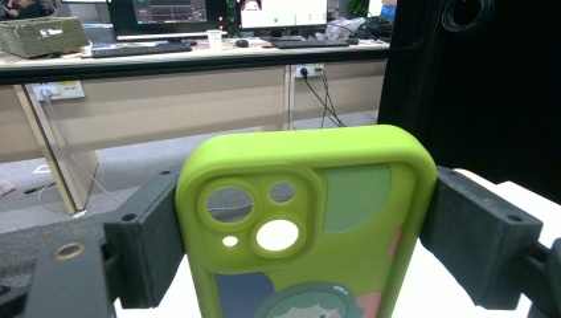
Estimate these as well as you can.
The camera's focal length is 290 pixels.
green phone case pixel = (304, 232)
